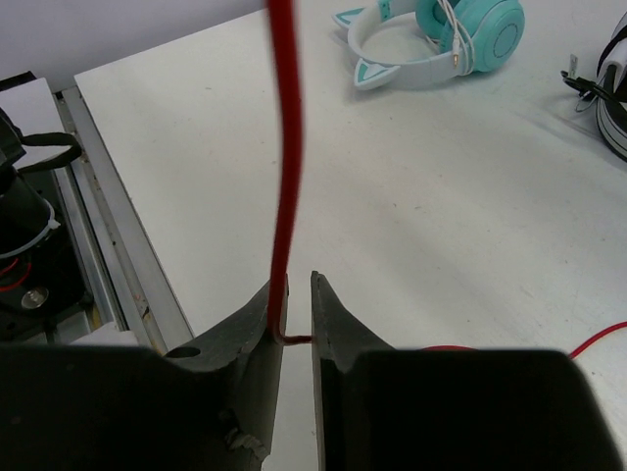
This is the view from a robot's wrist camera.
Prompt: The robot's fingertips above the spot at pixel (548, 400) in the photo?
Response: Yes

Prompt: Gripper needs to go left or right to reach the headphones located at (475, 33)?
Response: Right

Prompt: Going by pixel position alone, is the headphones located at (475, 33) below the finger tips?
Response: No

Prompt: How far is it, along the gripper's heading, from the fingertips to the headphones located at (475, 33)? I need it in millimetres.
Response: Roughly 322 mm

